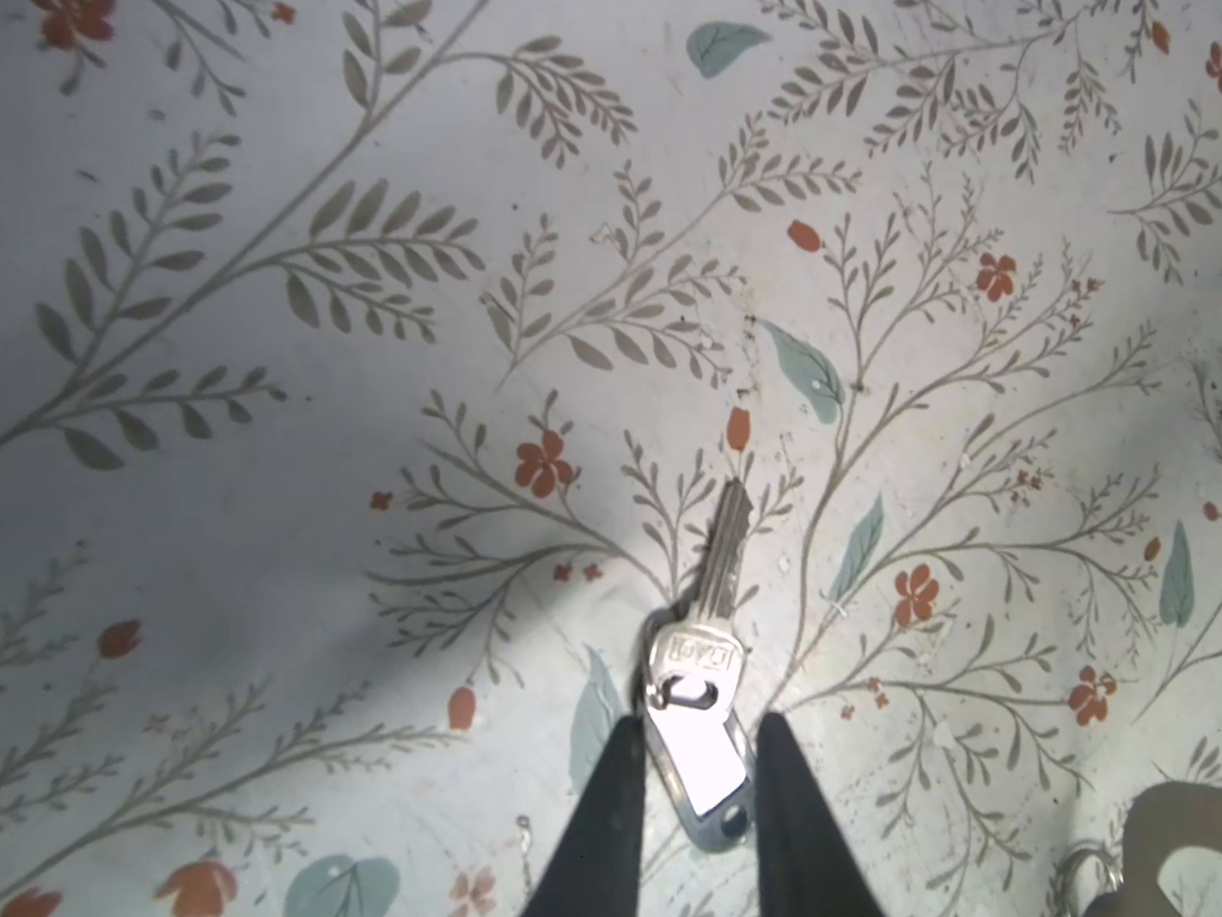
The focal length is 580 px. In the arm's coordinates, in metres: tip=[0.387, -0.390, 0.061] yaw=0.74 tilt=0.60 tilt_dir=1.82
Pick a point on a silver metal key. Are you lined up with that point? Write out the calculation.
Silver metal key: at (715, 589)
Spot straight below the gripper: (634, 661)
Error right in the image: about 0.019 m
Error up in the image: about 0.015 m
Image right, in the arm's axes = (cos(yaw), sin(yaw)) = (cos(0.74), sin(0.74)) = (0.738, 0.674)
Image up, in the arm's axes = (-sin(yaw), cos(yaw)) = (-0.674, 0.738)
Move = error right * image right + error up * image up = 0.019 * (0.738, 0.674) + 0.015 * (-0.674, 0.738) = (0.004, 0.024) m
New position = tip + move = (0.387, -0.390) + (0.004, 0.024) = (0.391, -0.366) m
Distance to move = sqrt(0.004^2 + 0.024^2) = 0.024 m
Lined up (within 0.02 m)? 0.024 >= 0.02, so no
